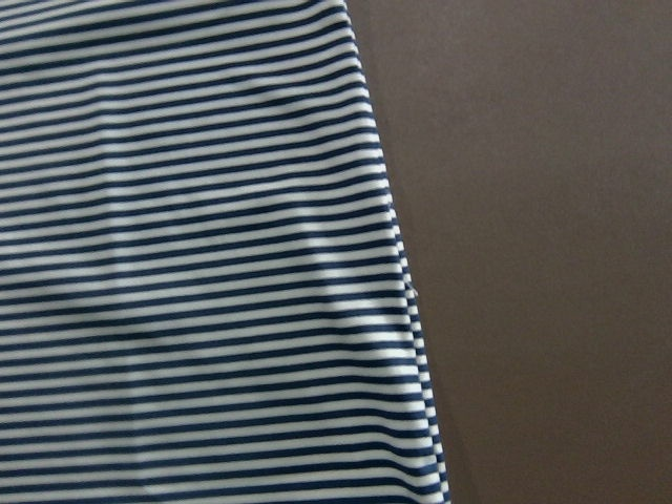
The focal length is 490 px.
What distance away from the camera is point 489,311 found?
0.186 m

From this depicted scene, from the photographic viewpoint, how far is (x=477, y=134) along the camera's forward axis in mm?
192

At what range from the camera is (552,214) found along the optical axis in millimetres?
187

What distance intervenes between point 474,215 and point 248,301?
0.096 m

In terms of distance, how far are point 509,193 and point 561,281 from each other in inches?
1.53

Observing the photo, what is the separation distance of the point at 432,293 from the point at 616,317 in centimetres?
6.9

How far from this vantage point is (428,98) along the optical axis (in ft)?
0.641

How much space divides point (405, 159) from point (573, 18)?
8.8cm

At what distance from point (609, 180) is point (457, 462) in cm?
12.2

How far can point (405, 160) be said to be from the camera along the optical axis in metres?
0.194

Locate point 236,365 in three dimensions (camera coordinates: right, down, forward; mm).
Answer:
(-40, 46, 195)

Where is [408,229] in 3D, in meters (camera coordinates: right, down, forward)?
(0.028, -0.008, 0.191)

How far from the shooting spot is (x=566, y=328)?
0.183m

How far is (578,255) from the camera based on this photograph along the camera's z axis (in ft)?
0.607

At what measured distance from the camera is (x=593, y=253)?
18.5 centimetres

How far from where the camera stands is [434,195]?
0.628 feet

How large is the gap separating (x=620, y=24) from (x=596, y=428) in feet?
0.515

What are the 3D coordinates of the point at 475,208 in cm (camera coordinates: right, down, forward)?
(5.4, -1.6, 19.0)
